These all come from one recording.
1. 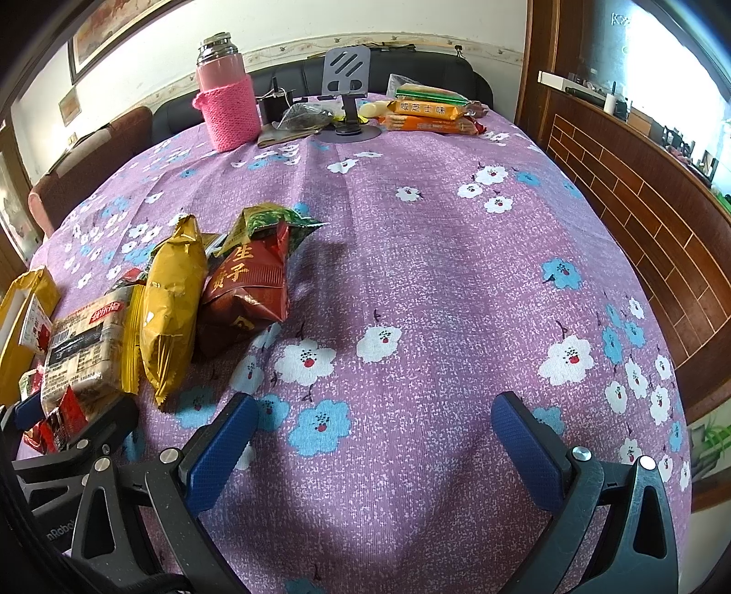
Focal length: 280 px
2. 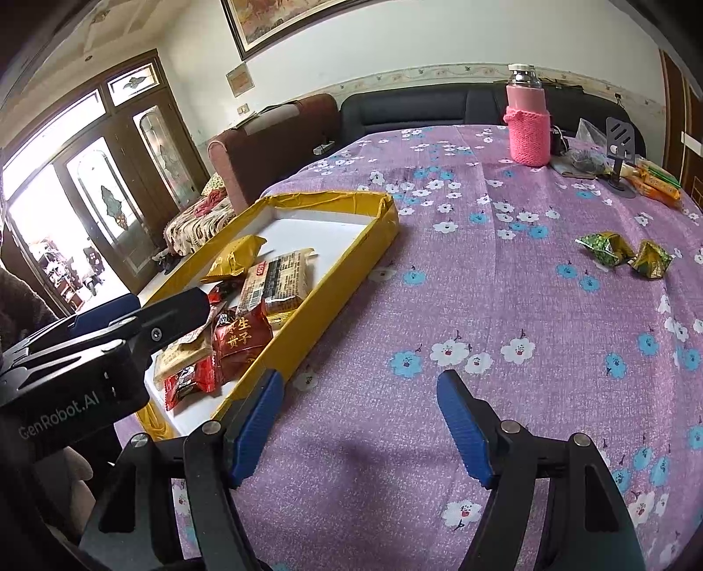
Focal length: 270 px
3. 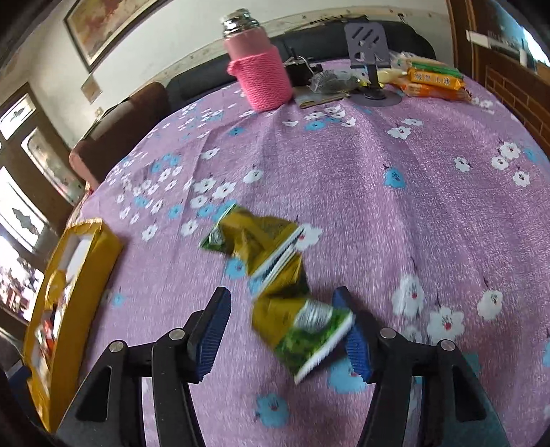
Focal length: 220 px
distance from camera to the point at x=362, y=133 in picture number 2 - 144.6 cm.
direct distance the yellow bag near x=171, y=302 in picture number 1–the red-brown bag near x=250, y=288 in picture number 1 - 3.3 cm.
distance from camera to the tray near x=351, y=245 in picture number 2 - 22.3 cm.
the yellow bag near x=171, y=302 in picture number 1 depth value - 8.9 cm.
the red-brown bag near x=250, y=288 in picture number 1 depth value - 10.4 cm.
